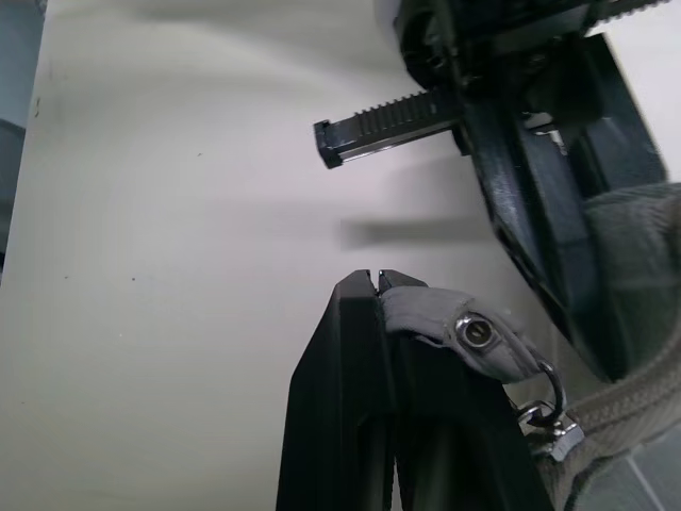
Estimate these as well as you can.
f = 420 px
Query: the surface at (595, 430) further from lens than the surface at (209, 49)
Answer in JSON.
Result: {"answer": false}
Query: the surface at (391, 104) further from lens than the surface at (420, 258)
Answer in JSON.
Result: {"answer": false}
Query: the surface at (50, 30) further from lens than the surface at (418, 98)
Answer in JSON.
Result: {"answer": true}
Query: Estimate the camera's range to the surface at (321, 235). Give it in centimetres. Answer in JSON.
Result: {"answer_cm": 16.9}
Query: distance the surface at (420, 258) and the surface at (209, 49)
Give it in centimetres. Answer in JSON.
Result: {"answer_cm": 14.8}
